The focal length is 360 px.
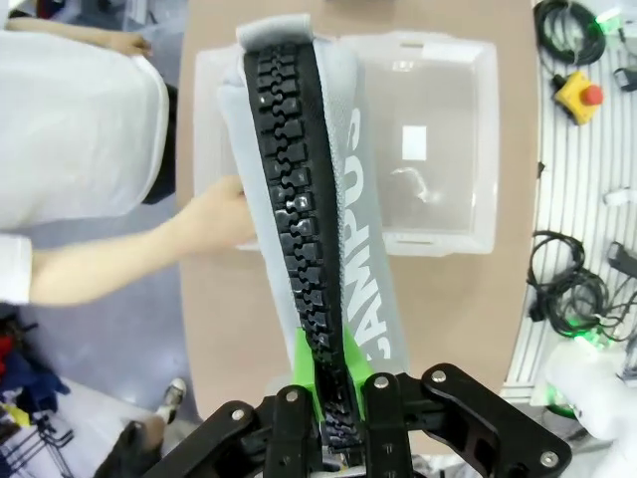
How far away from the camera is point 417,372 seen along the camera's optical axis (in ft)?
1.909

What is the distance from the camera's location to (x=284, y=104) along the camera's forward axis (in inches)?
4.27

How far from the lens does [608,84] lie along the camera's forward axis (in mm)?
521

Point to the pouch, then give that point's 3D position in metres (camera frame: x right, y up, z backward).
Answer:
[363,249], at (0.019, -0.002, -0.159)

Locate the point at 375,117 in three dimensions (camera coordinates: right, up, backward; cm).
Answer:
(8.3, 19.0, -51.3)

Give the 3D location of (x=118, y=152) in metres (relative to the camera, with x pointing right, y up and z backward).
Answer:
(-0.340, 0.155, -0.533)

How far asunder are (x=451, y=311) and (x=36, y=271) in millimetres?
602

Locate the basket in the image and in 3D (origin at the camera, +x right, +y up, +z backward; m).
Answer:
(210, 119), at (-0.170, 0.193, -0.521)

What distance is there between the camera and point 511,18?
43.9 centimetres

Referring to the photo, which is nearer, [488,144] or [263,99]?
[263,99]

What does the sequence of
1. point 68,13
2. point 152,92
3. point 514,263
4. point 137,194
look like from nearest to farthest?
point 514,263 < point 152,92 < point 137,194 < point 68,13

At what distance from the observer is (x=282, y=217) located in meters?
0.115

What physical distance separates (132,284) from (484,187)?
1.725 metres

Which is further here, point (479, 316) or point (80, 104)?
point (479, 316)

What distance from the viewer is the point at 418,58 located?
1.572ft

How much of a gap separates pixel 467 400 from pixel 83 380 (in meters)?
2.664

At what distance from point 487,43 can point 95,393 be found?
2.653 metres

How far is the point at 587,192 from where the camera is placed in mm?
584

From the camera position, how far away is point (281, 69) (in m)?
0.111
